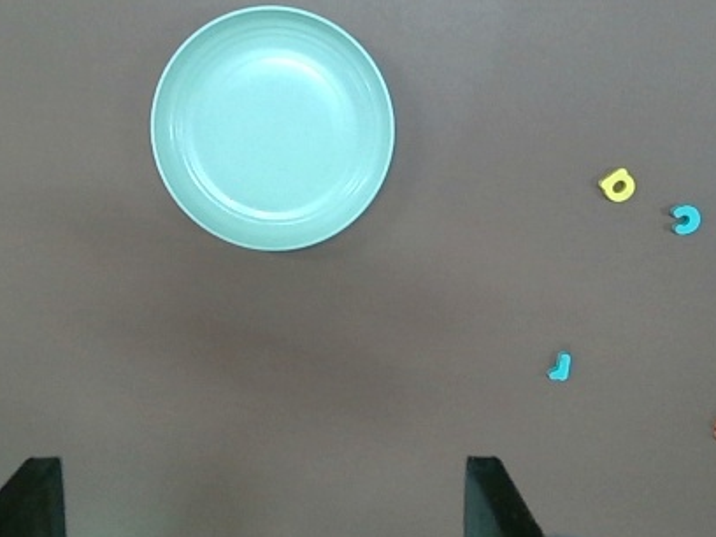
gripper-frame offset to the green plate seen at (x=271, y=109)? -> 2.2 cm left, 11.4 cm up, 41.4 cm forward.
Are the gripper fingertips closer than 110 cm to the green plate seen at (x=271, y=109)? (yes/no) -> Yes.
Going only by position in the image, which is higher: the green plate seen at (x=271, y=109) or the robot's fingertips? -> The green plate seen at (x=271, y=109).
